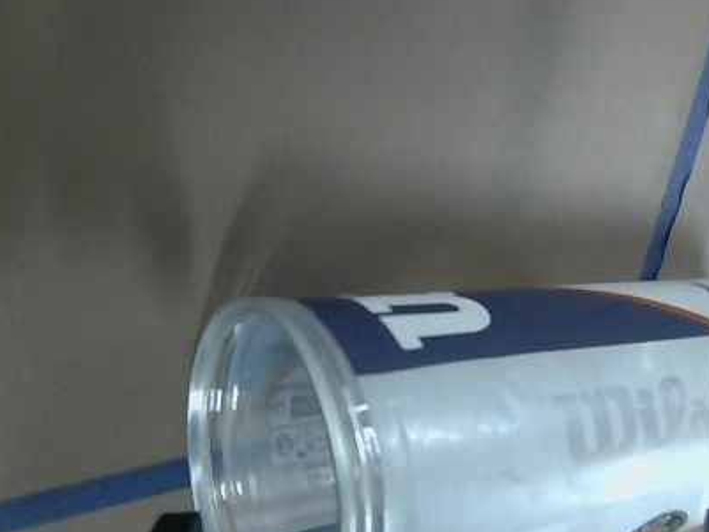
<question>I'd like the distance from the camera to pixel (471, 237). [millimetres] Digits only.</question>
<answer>230</answer>
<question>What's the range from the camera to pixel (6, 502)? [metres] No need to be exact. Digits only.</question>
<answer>0.19</answer>
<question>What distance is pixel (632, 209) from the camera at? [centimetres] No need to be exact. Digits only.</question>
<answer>26</answer>
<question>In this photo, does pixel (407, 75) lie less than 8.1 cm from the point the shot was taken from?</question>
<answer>no</answer>
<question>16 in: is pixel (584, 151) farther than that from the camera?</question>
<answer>no</answer>
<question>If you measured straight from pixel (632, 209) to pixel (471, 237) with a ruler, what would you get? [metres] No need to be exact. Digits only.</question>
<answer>0.06</answer>
